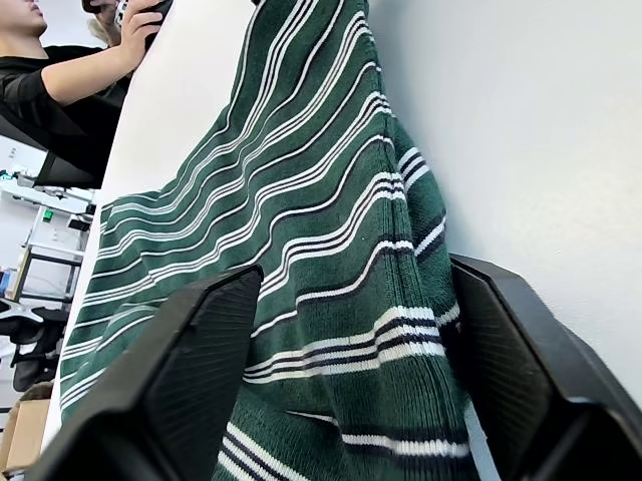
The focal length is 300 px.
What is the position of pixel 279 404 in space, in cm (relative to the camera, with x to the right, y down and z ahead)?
(-2.0, 5.7, 11.7)

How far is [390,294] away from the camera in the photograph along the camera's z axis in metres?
0.081

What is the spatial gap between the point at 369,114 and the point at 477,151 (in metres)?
0.042

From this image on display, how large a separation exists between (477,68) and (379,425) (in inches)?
5.05

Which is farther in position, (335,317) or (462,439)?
(335,317)

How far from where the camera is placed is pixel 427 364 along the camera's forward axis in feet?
0.230

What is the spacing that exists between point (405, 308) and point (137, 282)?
27.3 centimetres

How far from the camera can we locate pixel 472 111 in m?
0.112

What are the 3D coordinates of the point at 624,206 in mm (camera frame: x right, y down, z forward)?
(77, -13, 79)

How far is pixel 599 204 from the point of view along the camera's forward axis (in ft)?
0.271

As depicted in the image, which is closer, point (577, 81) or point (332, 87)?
point (577, 81)

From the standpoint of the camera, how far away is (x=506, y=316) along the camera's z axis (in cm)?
6.1

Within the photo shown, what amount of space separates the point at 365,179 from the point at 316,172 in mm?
35

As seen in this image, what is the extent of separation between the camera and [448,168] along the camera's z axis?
0.111 meters

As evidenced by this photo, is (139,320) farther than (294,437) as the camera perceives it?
Yes

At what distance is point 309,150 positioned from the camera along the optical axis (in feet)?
0.468

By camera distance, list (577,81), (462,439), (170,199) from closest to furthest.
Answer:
(462,439) → (577,81) → (170,199)

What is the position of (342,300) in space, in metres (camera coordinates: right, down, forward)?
(0.004, 0.015, 0.102)

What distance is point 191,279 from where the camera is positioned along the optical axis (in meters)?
0.211

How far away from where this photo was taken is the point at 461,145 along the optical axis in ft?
0.364

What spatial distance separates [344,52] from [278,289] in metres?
0.110

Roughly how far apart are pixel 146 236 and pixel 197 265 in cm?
9.9

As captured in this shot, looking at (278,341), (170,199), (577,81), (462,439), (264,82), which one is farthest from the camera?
(170,199)
